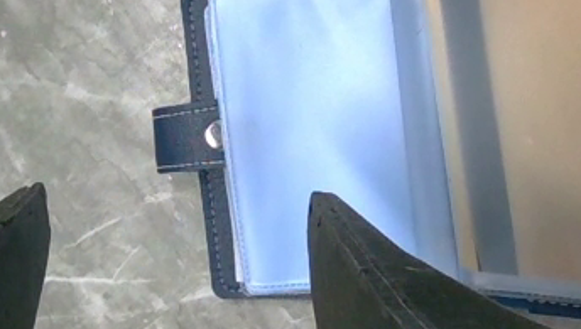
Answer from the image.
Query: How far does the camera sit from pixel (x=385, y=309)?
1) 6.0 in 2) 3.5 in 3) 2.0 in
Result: 2
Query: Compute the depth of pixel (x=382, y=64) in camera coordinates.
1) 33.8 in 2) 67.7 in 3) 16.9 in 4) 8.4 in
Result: 4
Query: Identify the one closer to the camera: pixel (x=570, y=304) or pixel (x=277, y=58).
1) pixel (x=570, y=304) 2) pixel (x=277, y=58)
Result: 1
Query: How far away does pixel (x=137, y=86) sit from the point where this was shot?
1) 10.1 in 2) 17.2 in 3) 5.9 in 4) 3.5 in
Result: 1
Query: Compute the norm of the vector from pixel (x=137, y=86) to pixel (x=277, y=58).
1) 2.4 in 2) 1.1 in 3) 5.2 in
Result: 1
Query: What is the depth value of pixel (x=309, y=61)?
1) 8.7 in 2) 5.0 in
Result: 1
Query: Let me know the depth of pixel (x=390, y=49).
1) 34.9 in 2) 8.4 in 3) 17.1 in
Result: 2
